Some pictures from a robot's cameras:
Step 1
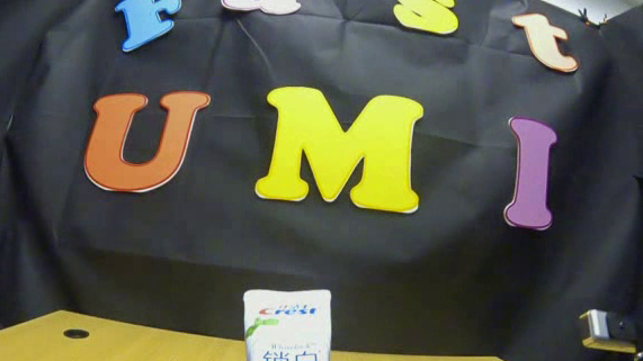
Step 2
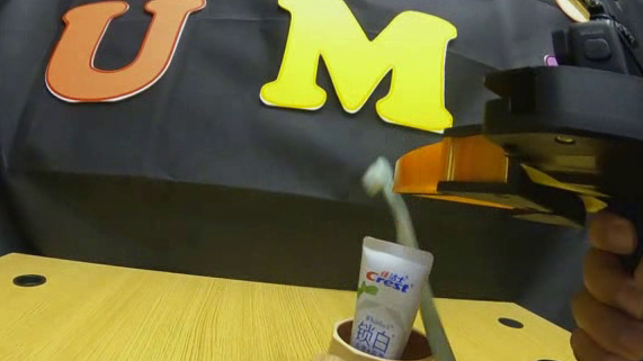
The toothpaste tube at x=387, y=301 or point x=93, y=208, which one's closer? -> The toothpaste tube at x=387, y=301
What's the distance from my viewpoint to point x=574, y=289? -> 61.4 cm
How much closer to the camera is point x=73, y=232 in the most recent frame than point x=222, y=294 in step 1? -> 14.2 cm
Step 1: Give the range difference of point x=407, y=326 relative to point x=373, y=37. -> -15.8 cm
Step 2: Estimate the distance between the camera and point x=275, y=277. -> 55.1 cm
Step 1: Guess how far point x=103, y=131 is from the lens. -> 70.5 cm
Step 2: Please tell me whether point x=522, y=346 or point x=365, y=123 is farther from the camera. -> Point x=365, y=123
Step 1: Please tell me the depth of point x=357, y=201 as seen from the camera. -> 69.0 cm
